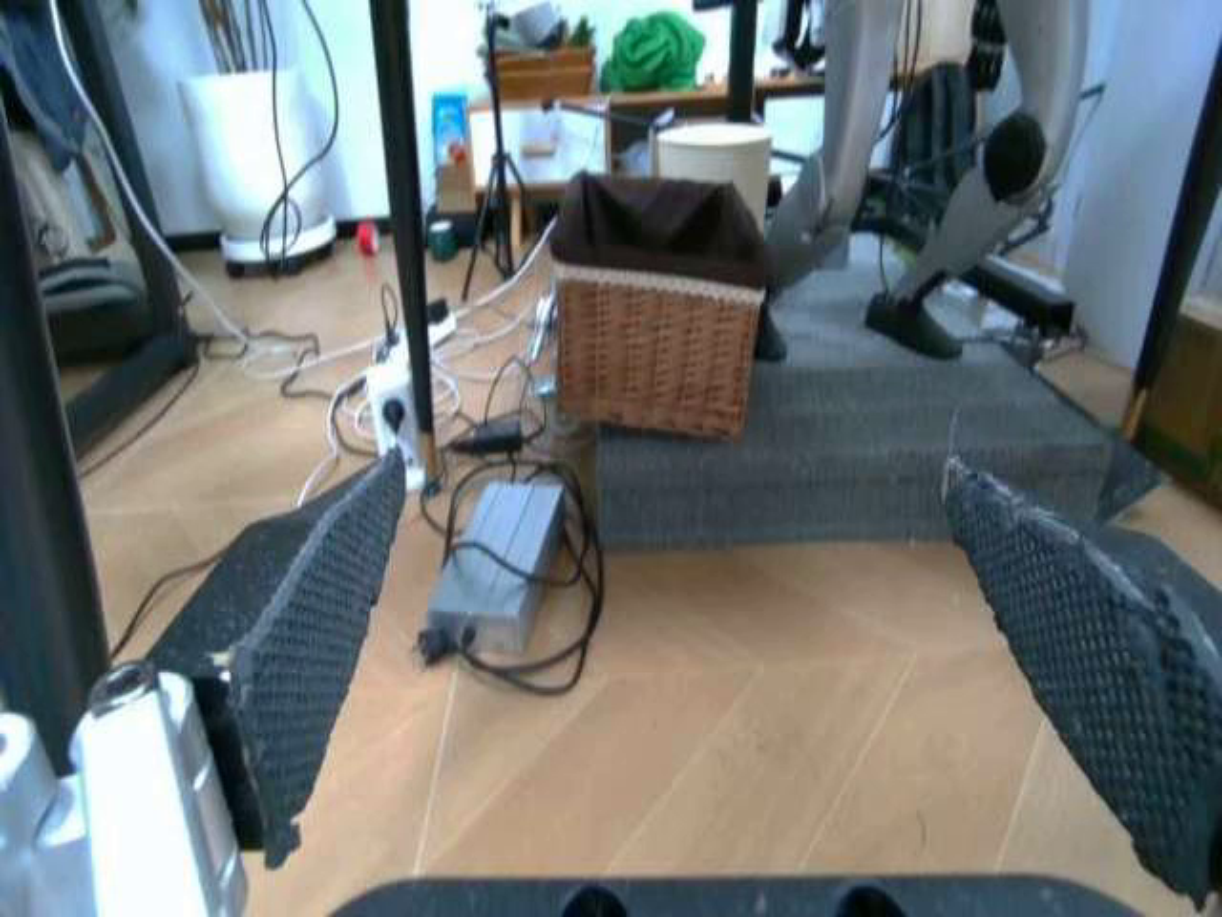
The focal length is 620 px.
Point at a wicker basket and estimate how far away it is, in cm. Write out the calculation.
Location: (655, 344)
Edge pixels: (560, 339), (751, 364)
Size in pixels = sqrt((751 - 560)^2 + (364 - 339)^2) = 193 px
True size: about 28.4 cm
Distance from the camera = focal length * true size / size in pixels = 620 * 28.4 / 193 = 91.2 cm
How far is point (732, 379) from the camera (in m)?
0.923
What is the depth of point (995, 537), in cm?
11.0
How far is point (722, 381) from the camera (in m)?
0.923
